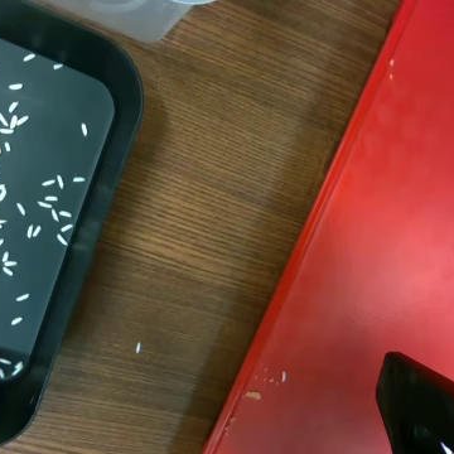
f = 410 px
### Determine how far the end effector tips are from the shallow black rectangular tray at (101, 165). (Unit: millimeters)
Something like 132 mm.

